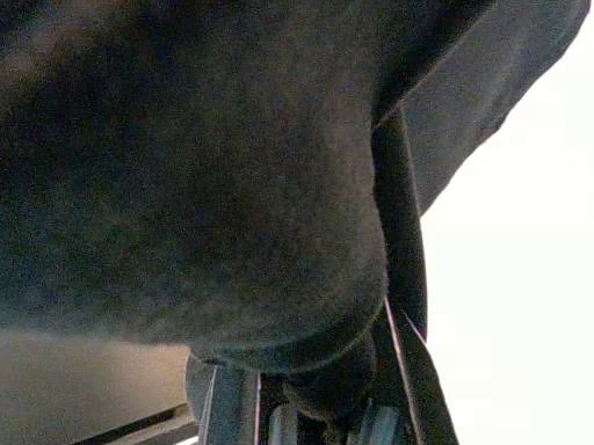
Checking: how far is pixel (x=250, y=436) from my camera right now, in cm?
Somewhere near 7.0 cm.

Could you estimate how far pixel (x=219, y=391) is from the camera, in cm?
7.2 cm or so.

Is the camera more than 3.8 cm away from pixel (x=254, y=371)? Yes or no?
Yes

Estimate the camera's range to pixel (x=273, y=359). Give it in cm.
Looks like 6.8 cm.

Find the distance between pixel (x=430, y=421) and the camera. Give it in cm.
6.8 cm or so.

